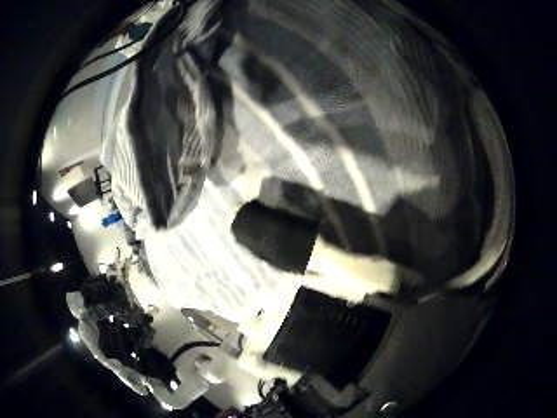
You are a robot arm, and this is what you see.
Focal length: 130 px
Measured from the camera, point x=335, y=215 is 4 cm away.
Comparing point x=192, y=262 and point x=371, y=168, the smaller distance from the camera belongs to point x=371, y=168.
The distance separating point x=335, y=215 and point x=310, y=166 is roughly 2 cm.
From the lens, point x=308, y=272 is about 6 cm away.
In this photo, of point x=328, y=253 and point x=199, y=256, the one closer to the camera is point x=328, y=253.
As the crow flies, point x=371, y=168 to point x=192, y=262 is 17 cm.
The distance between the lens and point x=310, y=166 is 4 cm.
